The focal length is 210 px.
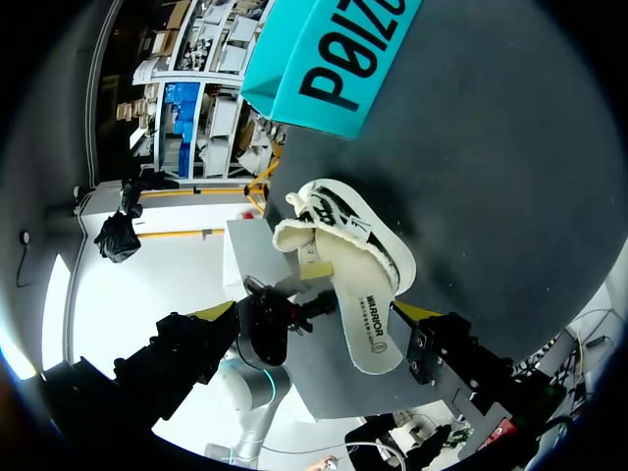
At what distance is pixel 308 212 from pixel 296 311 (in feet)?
0.466

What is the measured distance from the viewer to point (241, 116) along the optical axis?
7.004 feet

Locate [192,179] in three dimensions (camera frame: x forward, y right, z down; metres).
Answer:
(2.000, -1.390, -0.610)

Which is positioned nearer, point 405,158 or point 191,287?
point 405,158

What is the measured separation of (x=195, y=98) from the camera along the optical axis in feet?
4.764

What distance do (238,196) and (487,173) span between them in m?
2.419

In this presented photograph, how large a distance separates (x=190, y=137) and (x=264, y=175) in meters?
0.927

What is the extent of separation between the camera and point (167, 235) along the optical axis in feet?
4.268

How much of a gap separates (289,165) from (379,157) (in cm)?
30.0

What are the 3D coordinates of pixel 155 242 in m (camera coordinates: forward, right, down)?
(1.623, -1.602, 0.101)

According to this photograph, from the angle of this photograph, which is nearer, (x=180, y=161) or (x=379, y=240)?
(x=379, y=240)

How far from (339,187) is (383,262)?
0.143 metres

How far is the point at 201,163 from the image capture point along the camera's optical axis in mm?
2152

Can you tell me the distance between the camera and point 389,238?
0.252 metres

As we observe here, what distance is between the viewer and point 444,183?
0.206 metres

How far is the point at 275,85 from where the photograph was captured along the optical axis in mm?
421

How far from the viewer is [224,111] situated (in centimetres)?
163.2

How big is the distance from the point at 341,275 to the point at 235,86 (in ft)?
7.372

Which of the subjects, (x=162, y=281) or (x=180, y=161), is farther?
(x=180, y=161)

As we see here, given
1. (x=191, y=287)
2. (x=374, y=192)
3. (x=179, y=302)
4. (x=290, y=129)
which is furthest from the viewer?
(x=191, y=287)

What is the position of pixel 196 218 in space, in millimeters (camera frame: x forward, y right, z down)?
(2057, -1333, -163)

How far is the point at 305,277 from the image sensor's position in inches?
9.87

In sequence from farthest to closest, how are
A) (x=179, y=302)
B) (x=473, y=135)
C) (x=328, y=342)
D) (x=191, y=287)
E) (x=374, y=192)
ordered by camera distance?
1. (x=191, y=287)
2. (x=179, y=302)
3. (x=328, y=342)
4. (x=374, y=192)
5. (x=473, y=135)
